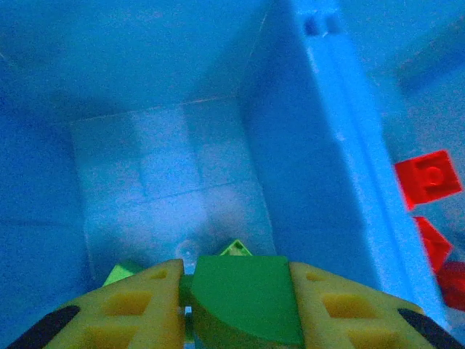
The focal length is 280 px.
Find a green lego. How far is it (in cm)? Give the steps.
Location: (243, 297)
Endpoints: (192, 302), (296, 302)
Size in pixels = 296 - 192 = 104 px
Real size: about 2.7 cm
Depth = focal length * real size / size in pixels = 280 * 2.7 / 104 = 7.3 cm
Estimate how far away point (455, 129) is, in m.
0.217
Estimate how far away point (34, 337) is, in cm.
5.3
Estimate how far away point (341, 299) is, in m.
0.069
